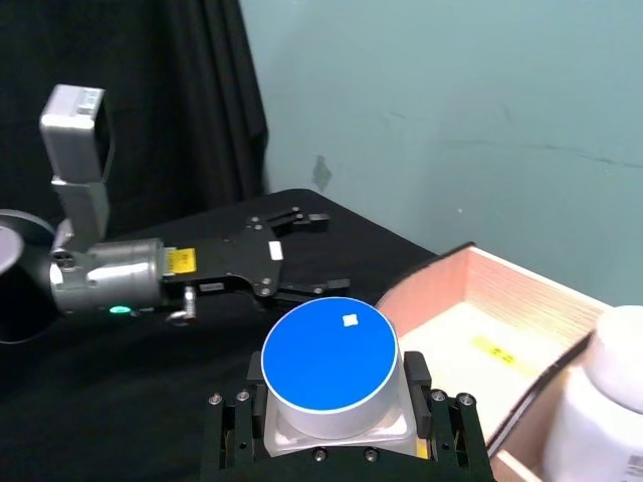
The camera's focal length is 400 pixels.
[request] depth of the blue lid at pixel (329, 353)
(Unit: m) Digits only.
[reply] 0.133
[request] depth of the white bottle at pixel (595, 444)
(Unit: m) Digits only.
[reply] 0.159
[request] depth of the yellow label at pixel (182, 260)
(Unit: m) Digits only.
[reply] 0.322
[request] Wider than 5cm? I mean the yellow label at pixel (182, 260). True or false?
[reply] false
